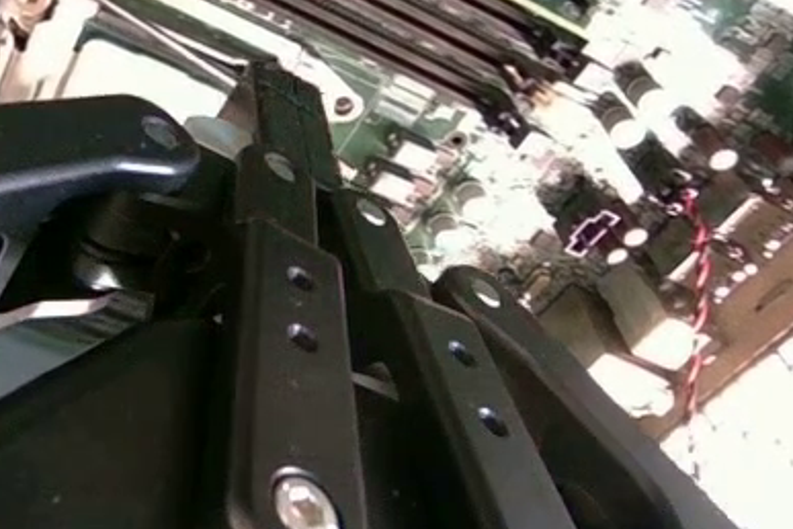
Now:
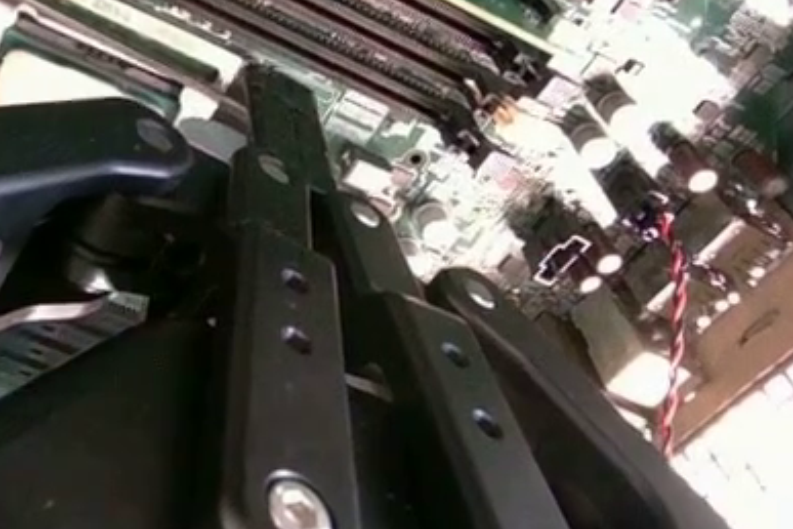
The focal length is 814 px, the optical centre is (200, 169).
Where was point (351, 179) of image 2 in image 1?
[397, 158]
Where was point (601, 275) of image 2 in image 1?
[627, 248]
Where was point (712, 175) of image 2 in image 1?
[731, 154]
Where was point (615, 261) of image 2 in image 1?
[641, 234]
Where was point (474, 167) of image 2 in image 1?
[513, 146]
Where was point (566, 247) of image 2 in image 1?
[596, 221]
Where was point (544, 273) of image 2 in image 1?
[574, 246]
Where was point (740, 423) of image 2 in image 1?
[755, 383]
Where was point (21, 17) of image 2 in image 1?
[101, 8]
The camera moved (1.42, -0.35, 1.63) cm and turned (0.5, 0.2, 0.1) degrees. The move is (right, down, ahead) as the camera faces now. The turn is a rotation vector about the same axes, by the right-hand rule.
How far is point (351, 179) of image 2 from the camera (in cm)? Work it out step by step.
Same point in image 1: (397, 158)
Lens distortion: small
Without the rotation = (397, 158) rotated by (-0.5, -0.2, -0.1) degrees = (394, 165)
Disparity in x = 394 - 351 = 43 px
Pixels from centre = 394 - 200 = 194 px
Depth = (focal length * move right - pixels from centre * move ahead) / disparity = (814 * 1.42 - 194 * 1.63) / 43 = (1155.88 - 316.22) / 43 = 839.66 / 43 = 19.5 cm
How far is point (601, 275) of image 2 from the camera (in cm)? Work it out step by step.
Same point in image 1: (627, 248)
Lens distortion: small
Without the rotation = (627, 248) rotated by (-0.5, -0.2, -0.1) degrees = (624, 254)
Disparity in x = 624 - 601 = 23 px
Pixels from centre = 624 - 200 = 424 px
Depth = (focal length * move right - pixels from centre * move ahead) / disparity = (814 * 1.42 - 424 * 1.63) / 23 = (1155.88 - 691.12) / 23 = 464.76 / 23 = 20.2 cm
